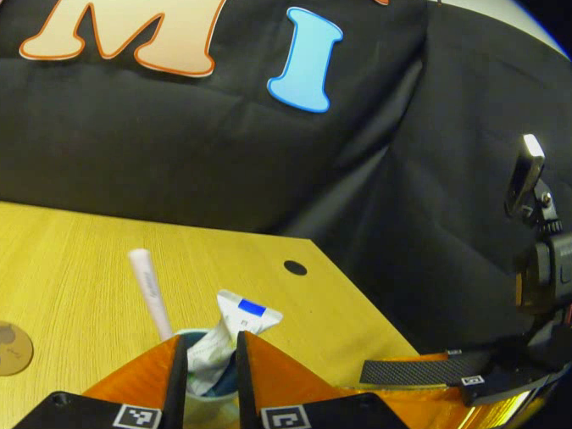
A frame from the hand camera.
Depth estimate for the surface at 183,125, please. Give it in inches. Tell me briefly.

The surface at 183,125 sits 17.9 inches from the camera.

Along the viewing direction, how far away is the surface at 172,169 in inches? Use a full sentence.

The distance between the camera and the surface at 172,169 comes out to 19.3 inches.

Which of the toothbrush @ 148,292 or the surface at 408,144 is the shorter distance from the camera? Answer in a sentence.

Out of the toothbrush @ 148,292 and the surface at 408,144, closest to the camera is the toothbrush @ 148,292.

